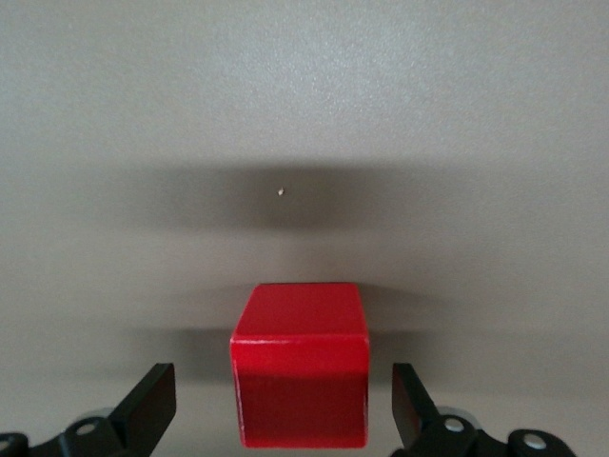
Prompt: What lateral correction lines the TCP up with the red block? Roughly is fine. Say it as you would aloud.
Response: Eight millimetres right.

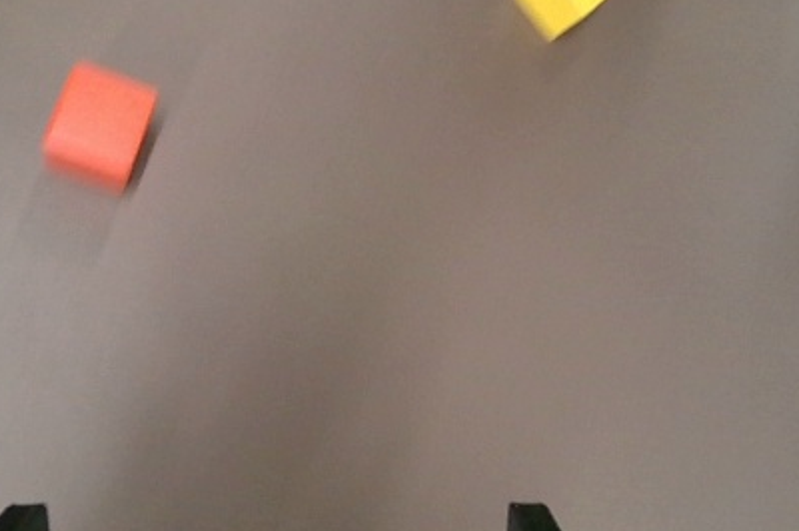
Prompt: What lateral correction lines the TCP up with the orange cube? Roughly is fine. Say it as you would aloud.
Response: One hundred twenty-five millimetres left.

